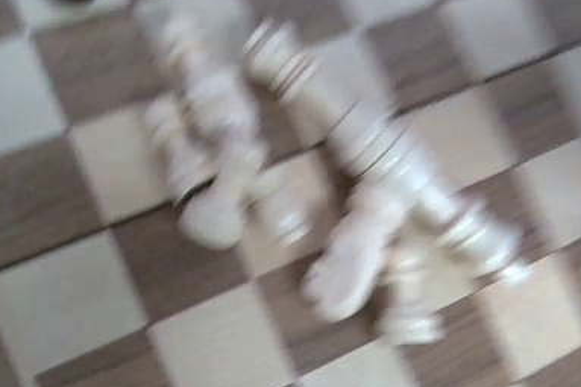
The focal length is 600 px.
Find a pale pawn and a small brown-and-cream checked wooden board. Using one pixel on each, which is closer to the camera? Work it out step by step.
Pale pawn: pixel (405, 322), depth ≈ 15.8 cm
Small brown-and-cream checked wooden board: pixel (527, 22), depth ≈ 19.7 cm
Depths: 15.8 < 19.7
Answer: pale pawn
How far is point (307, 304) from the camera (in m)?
0.167
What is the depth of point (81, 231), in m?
0.157
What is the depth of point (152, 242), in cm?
16.0
